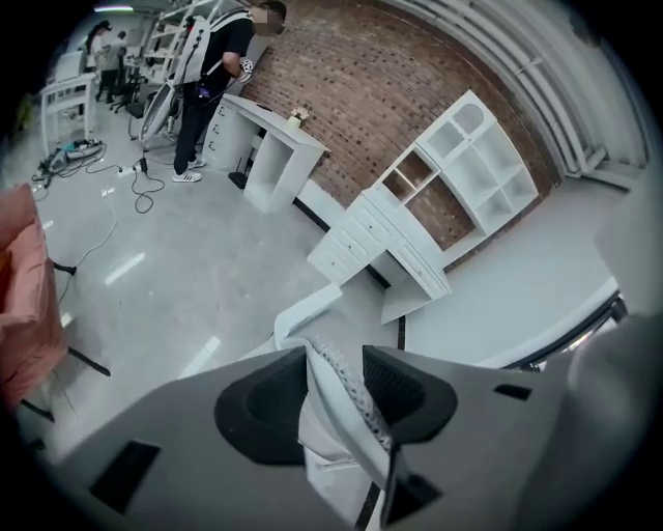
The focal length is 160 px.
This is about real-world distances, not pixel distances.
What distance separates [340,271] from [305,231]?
0.595 metres

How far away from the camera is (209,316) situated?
0.689 metres

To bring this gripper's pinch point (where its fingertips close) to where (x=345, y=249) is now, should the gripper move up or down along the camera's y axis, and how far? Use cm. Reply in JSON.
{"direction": "up", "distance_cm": 19.9}

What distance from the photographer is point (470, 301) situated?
1110 mm

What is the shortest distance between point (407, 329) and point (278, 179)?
7.123ft

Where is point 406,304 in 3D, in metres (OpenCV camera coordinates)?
(0.685, 0.337, 1.381)

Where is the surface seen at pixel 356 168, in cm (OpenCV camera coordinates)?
(22.7, -98.7, 138.4)

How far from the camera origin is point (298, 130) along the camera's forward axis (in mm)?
1171

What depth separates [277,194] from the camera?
4.158 ft

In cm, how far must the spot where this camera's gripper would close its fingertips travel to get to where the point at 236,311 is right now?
90.6

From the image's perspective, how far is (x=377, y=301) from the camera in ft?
5.492

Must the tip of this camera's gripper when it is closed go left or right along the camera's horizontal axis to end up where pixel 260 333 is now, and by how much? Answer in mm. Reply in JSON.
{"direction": "left", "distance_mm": 426}

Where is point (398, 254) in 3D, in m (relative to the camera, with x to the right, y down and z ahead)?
(0.450, -0.098, 1.047)

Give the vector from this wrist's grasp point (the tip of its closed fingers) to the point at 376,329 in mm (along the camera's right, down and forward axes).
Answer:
(399, 524, 1301)

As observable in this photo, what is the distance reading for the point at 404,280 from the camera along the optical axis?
1.727 m

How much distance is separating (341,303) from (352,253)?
0.449 meters

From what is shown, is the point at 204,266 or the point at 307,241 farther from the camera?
the point at 307,241

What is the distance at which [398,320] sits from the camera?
1708 mm

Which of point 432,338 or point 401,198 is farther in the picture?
point 401,198

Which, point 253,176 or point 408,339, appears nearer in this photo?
point 253,176

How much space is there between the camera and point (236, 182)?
1331 mm

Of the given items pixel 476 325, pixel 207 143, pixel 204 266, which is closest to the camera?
pixel 204 266

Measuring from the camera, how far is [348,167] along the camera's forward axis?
1.400 meters

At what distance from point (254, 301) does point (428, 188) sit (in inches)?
67.64

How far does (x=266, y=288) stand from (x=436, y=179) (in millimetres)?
1705

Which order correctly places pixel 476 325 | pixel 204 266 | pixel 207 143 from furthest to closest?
pixel 207 143, pixel 476 325, pixel 204 266

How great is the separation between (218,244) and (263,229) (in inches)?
16.22
